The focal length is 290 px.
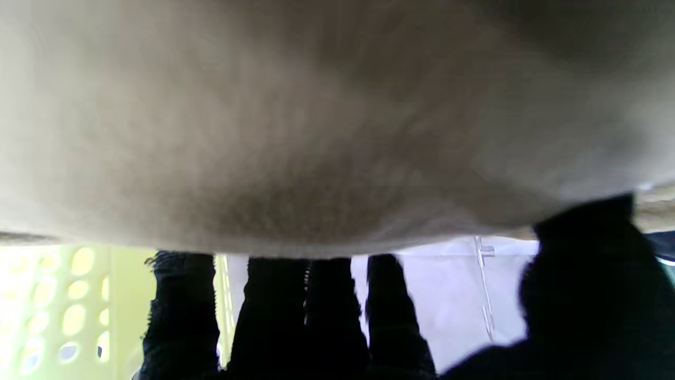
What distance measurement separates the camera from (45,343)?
0.163 metres

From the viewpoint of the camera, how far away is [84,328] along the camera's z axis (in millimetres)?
172

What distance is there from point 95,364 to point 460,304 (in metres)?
0.746

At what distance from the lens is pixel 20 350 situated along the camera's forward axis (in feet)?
0.522

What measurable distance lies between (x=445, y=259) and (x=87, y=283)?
74.5 centimetres

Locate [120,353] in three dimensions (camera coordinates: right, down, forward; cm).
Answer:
(-12.8, 9.8, 17.5)

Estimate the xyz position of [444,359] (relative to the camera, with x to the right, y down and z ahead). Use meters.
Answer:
(0.259, 0.371, 0.641)

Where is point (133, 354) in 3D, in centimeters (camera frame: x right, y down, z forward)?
(-12.3, 10.1, 17.8)

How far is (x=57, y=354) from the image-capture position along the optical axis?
0.162 m

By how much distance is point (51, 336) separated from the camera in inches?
6.49

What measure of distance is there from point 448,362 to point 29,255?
0.734 m

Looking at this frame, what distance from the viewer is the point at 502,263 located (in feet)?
2.808

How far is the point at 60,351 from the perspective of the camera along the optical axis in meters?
0.163

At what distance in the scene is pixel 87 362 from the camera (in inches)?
6.54

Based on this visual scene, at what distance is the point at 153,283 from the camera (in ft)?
0.660
